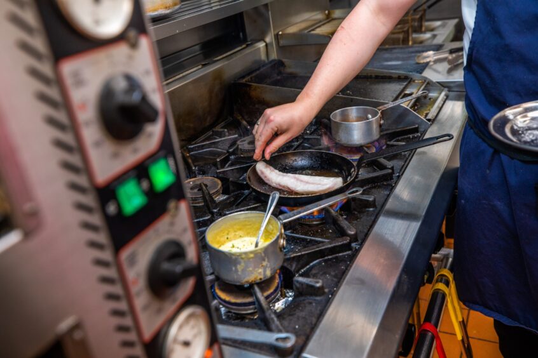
1. In three-dimensional space, how far apart are the metal spoon in pan at pixel 268,214 and the black frying pan at pixel 323,170 (m)? Leave out the unit.
0.34
2. How much does the fish fillet at pixel 297,181 measure along its longest side (m)? Leave out the unit.
0.17
3. How much distance lies between the fish fillet at pixel 297,181 and the metal tongs at pixel 437,55, point to point (m)? Leave out the unit.
0.91
